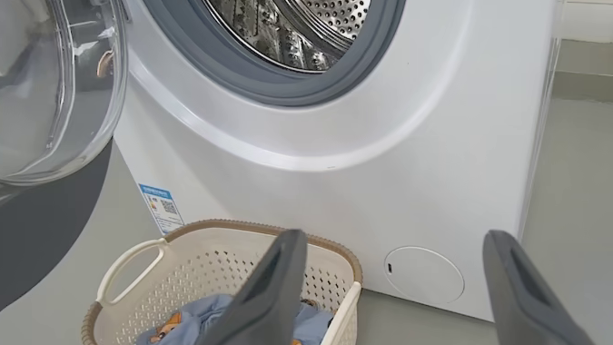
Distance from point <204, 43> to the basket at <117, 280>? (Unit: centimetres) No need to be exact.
29

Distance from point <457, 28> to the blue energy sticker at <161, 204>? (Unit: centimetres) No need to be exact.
54

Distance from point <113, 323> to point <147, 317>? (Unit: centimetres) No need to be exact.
5

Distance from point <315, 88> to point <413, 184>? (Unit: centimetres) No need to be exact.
15

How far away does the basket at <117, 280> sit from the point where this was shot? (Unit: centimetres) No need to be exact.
56

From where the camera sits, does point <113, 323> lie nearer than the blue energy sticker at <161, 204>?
Yes.

